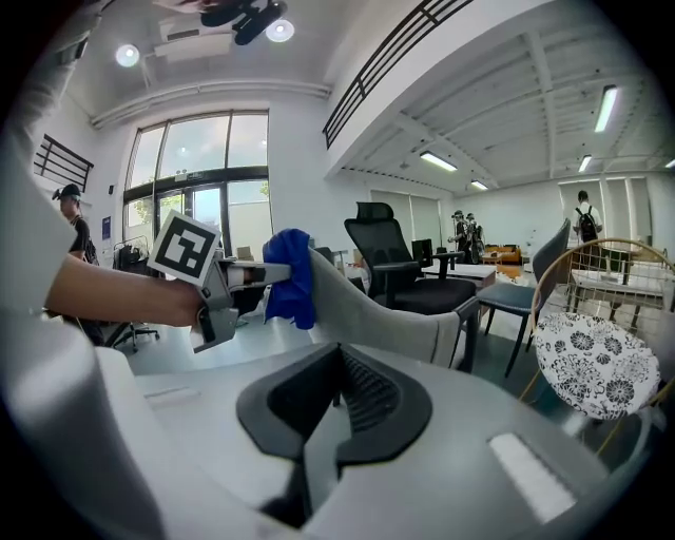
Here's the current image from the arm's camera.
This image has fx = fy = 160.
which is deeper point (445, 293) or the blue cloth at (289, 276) point (445, 293)
